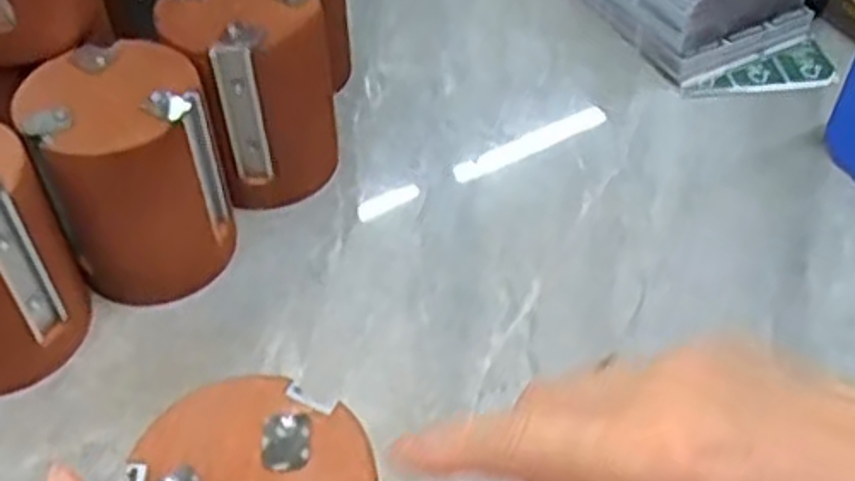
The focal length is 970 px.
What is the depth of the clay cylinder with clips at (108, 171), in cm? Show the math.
Opposite edges: (78, 47), (195, 292)
Physical span: about 12.7 cm
Apparent span = sqrt((195 - 78)^2 + (292 - 47)^2) = 272 px
Distance = focal length * physical span / apparent span = 970 * 12.7 / 272 = 45.3 cm
